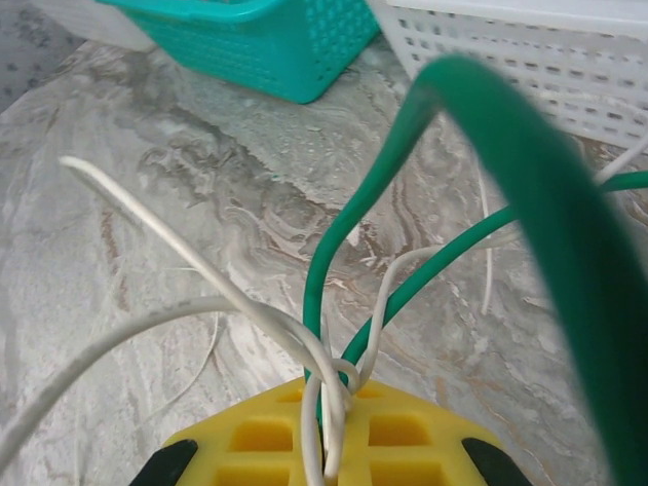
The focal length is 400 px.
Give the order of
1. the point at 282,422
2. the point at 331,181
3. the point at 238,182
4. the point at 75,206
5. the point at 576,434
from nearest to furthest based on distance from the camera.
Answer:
the point at 282,422
the point at 576,434
the point at 331,181
the point at 238,182
the point at 75,206

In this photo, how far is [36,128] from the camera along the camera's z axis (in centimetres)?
46.1

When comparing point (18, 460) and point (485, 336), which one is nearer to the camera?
point (485, 336)

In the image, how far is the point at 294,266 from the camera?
256 mm

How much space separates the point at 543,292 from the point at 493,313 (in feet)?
0.088

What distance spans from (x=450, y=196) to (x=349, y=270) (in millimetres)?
78

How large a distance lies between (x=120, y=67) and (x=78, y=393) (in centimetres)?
39.0

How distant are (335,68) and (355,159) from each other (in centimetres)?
9.1

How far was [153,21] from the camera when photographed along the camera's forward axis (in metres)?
0.330

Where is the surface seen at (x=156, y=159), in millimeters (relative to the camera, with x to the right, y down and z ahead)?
(-151, -75, 360)

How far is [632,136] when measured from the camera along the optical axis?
20.9 cm

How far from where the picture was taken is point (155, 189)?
0.338 meters

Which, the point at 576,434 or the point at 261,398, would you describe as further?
the point at 576,434

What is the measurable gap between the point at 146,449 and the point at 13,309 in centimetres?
18.4

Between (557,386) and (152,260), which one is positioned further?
(152,260)

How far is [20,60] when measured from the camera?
56.1 cm

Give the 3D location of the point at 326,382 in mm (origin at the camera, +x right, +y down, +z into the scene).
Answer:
(0, 25, 70)

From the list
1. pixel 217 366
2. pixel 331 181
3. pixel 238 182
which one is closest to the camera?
pixel 217 366

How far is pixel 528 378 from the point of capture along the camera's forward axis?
185 millimetres

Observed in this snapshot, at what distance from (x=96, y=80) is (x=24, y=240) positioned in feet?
0.755

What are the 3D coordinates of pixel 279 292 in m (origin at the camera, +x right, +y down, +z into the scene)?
(-0.027, 0.031, 0.249)

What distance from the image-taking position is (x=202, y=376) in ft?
0.772

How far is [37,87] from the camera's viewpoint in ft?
1.707
